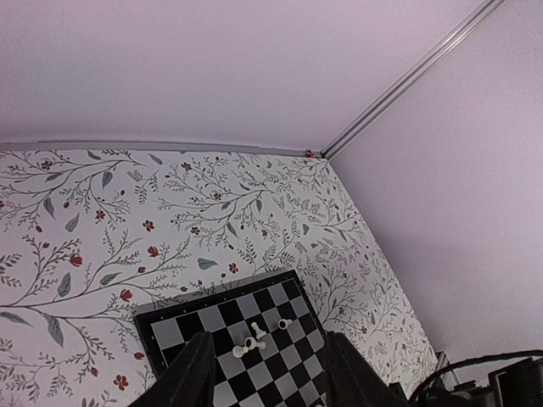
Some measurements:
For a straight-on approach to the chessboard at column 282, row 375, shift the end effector 0.02 m to the right and 0.28 m down.
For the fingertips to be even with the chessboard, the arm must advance 0.15 m.
